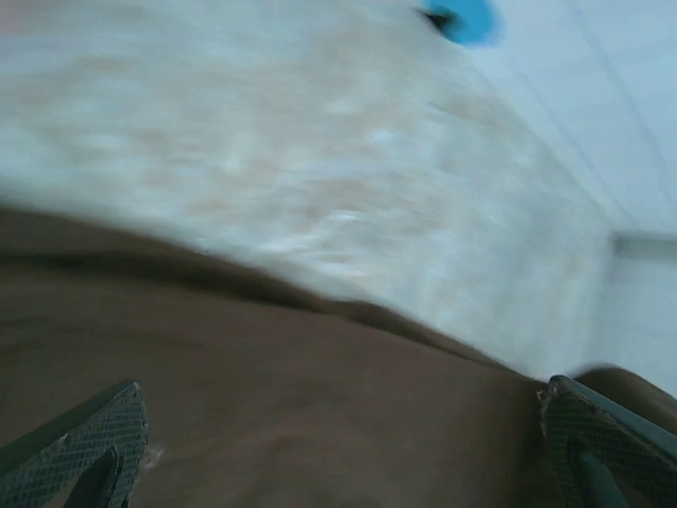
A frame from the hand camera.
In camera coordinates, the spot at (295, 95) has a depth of 299 mm.
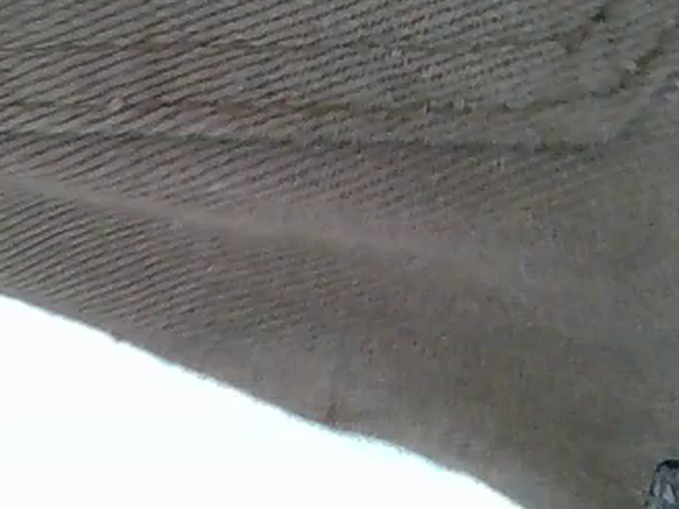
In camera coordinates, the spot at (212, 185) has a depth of 97 mm.
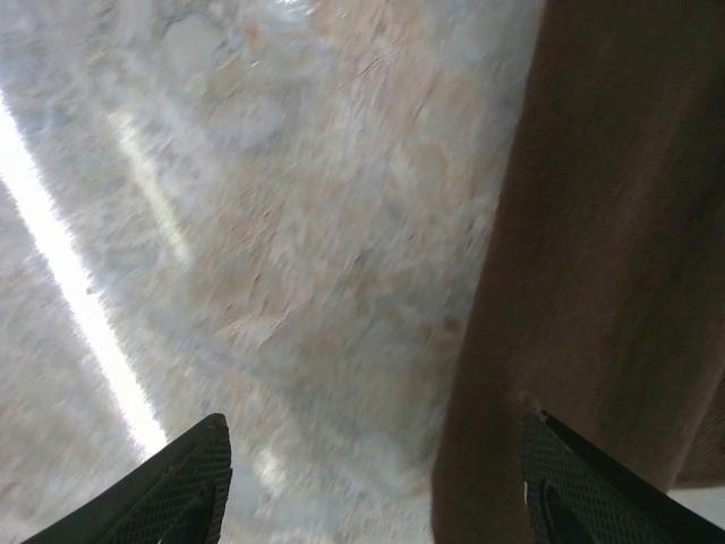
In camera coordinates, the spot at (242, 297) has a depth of 118 mm.
